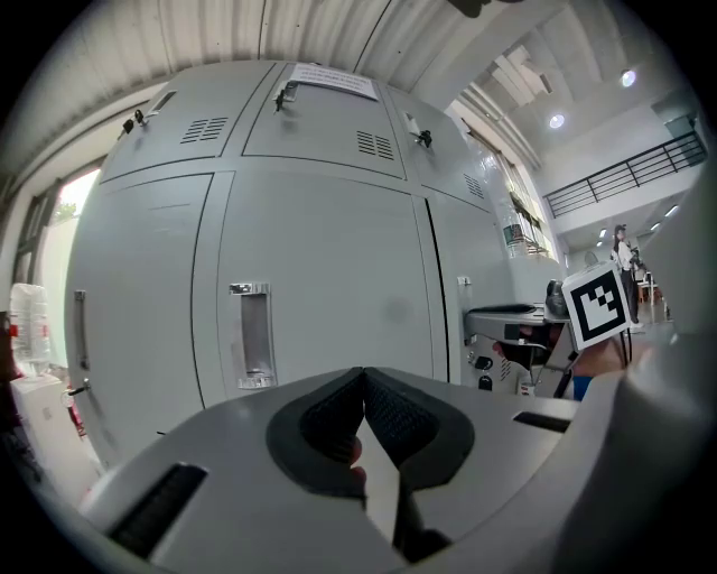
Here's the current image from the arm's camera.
depth of the spot at (x=390, y=426)
(Unit: inches)
Approximately 2.9 inches.
How far off is the spot at (x=332, y=385) from whoever took this picture, in inches?
Approximately 3.3 inches.
depth from camera for the spot at (x=283, y=324)
(Unit: inches)
Approximately 6.3 inches.
Is the spot at (x=343, y=168) nearer to the point the photo was taken from than the spot at (x=412, y=168)?
Yes.
Check whether the spot at (x=398, y=367) lies at a greater depth than the spot at (x=272, y=241).
Yes.
